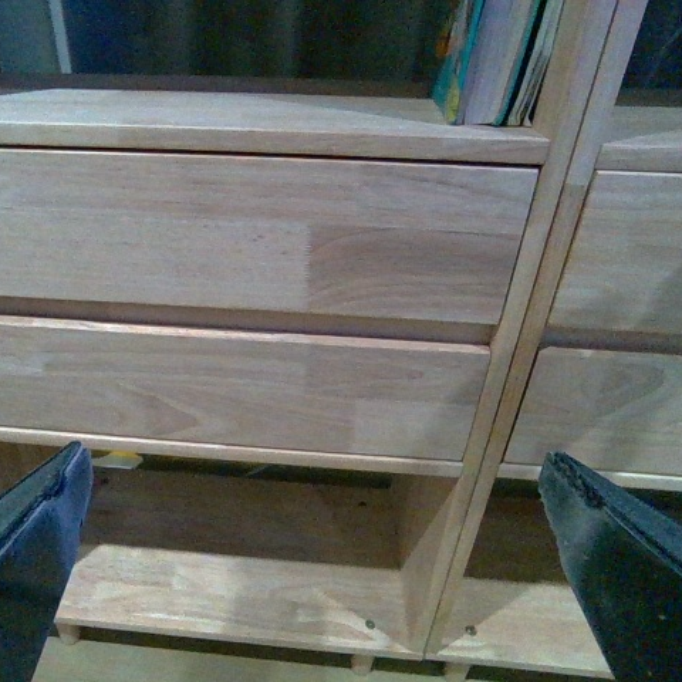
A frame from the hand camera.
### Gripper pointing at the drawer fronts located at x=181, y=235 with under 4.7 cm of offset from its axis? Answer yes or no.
no

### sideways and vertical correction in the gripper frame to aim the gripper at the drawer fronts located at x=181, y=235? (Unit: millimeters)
left 74 mm, then down 80 mm

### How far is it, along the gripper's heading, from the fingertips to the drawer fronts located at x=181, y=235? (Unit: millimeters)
~363 mm

